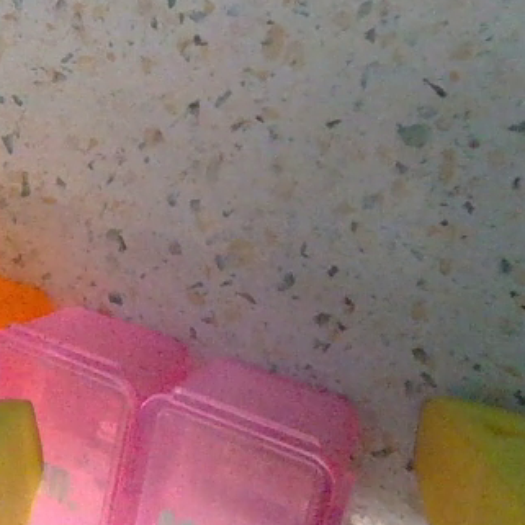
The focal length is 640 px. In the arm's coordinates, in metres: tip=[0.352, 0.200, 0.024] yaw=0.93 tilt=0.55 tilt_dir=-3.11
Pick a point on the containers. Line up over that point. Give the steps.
Containers: at (82, 408)
Where the gripper would land: (226, 430)
Error right in the picture ≈ -0.019 m
Error up in the picture ≈ 0.003 m
Picture right, in the arm's axes = (cos(yaw), sin(yaw)) = (cos(0.93), sin(0.93)) = (0.598, 0.802)
Picture up, in the arm's axes = (-sin(yaw), cos(yaw)) = (-0.802, 0.598)
Move = error right × picture right + error up × picture up = -0.019 × (0.598, 0.802) + 0.003 × (-0.802, 0.598) = (-0.014, -0.013) m
Goal = tip + move = (0.352, 0.200) + (-0.014, -0.013) = (0.338, 0.187) m
Distance to move = √((-0.014)² + (-0.013)²) = 0.019 m
Already lined up (within 0.02 m)? 0.019 < 0.02, so yes
